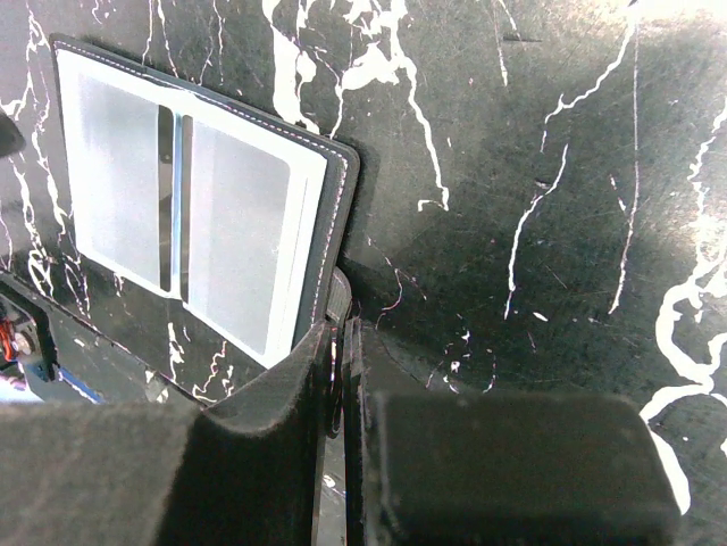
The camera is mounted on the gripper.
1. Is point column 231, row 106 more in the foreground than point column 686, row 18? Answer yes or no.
no
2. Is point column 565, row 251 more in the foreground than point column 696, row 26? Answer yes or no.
no
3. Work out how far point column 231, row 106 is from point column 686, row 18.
approximately 5.2 inches
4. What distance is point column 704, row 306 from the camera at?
approximately 4.4 inches
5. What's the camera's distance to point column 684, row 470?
approximately 5.1 inches
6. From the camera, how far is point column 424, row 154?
approximately 5.3 inches
